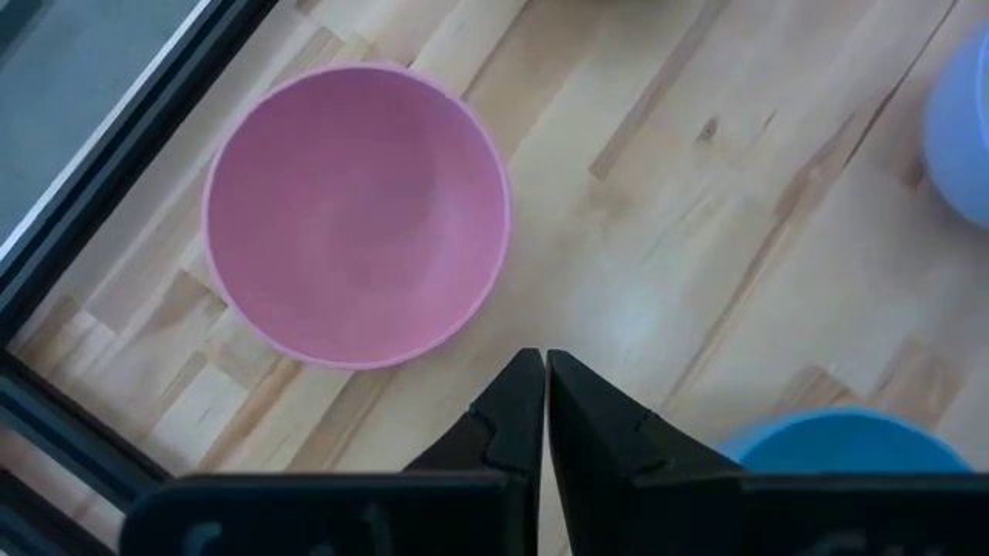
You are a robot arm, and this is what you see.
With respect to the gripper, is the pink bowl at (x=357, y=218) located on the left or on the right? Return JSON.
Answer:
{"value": "left"}
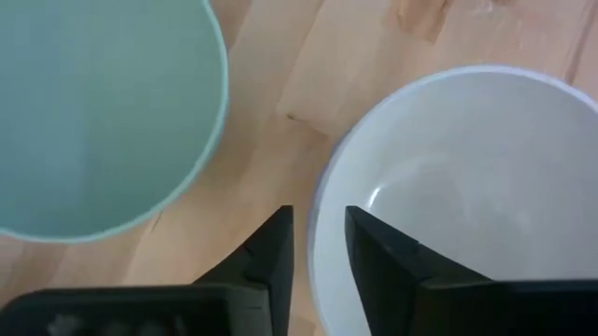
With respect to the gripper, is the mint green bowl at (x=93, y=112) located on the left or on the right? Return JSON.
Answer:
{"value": "left"}
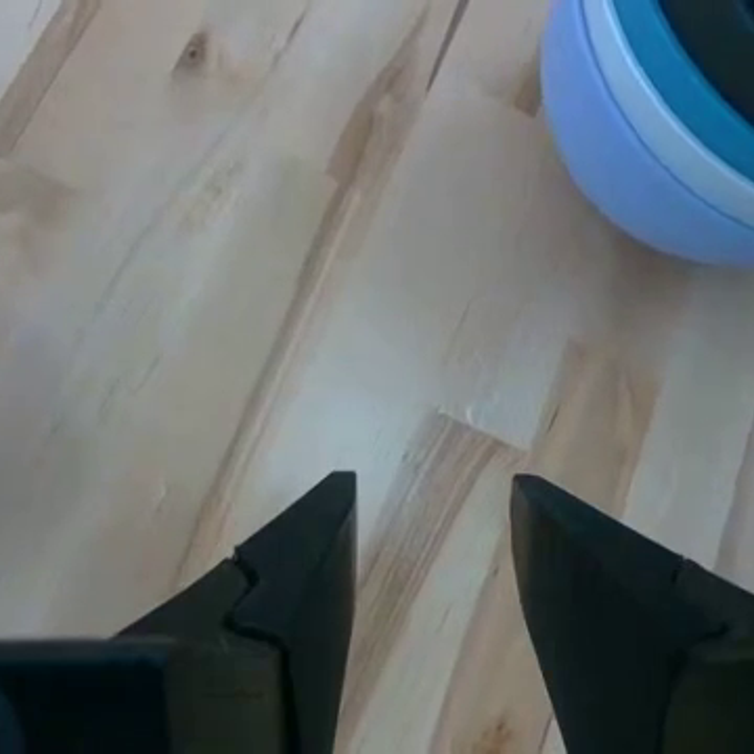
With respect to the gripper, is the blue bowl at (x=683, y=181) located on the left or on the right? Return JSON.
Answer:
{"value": "right"}
